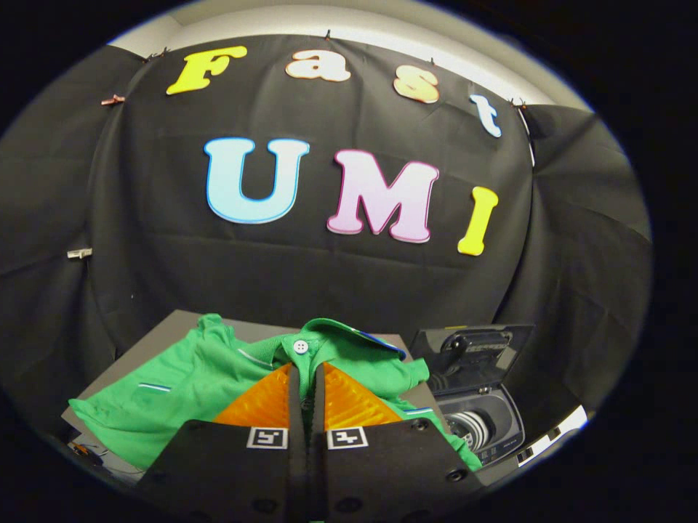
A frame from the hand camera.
how far away is pixel <188, 139> from the camera in this shot
Measure in inches.
=> 21.1 inches
Estimate how far from the lens pixel <482, 343> is. Measure in inches.
=> 16.7 inches
Do you think pixel <467, 368> or pixel <326, 304> is closer to the camera?
=> Pixel <467, 368>
If you measured straight from pixel <482, 343> to pixel <188, 139> with a ruler, what would you get in inches?
=> 40.7 inches
Camera-to-pixel <298, 313> range in inches?
=> 31.3 inches
